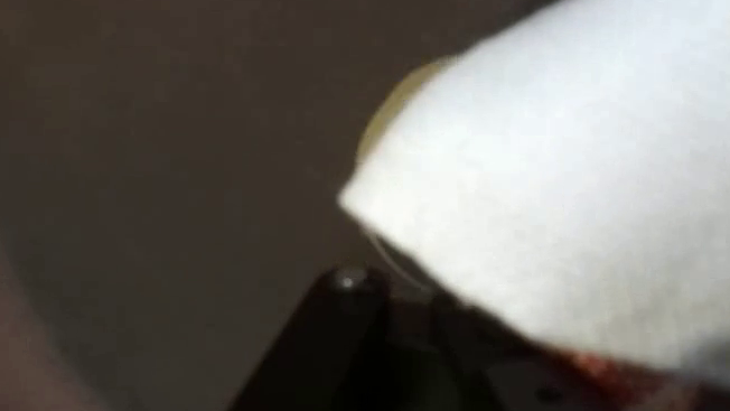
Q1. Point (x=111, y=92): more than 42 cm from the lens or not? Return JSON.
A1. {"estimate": false}

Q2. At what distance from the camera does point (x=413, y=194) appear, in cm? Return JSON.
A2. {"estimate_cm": 12.4}

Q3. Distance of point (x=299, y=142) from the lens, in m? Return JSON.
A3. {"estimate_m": 0.174}

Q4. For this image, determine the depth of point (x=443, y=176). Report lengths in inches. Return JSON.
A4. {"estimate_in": 4.8}

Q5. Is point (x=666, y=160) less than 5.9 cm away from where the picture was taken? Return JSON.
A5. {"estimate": false}

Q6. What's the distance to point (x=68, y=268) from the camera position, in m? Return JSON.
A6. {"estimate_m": 0.203}

